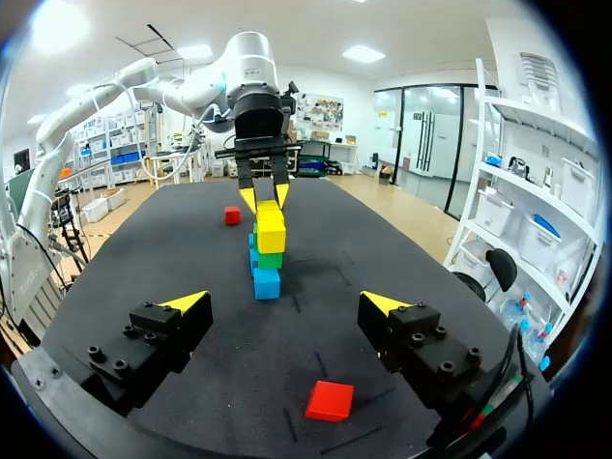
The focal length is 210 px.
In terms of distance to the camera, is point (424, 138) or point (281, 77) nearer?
point (424, 138)

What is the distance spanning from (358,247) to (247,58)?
40.6cm

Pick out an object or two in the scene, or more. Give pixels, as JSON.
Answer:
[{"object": "red cube", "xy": [330, 400]}]

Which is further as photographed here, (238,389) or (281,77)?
(281,77)

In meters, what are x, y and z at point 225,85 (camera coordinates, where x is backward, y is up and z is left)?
(-0.280, 0.260, 0.140)

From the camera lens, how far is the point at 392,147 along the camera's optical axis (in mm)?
4181

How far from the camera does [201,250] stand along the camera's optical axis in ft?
1.047

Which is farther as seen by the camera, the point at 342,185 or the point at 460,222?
the point at 342,185

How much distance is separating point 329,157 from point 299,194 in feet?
13.946

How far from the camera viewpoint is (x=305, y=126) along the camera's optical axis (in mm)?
4110

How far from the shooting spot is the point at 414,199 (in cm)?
340.6

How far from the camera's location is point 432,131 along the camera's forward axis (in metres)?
2.984

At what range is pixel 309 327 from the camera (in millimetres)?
213

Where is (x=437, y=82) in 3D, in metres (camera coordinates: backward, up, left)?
(-2.407, 2.632, -2.473)

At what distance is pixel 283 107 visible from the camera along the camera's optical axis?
2169 mm

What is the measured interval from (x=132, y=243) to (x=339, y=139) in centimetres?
481.6

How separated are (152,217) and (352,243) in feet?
1.559

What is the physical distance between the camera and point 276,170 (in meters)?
0.296
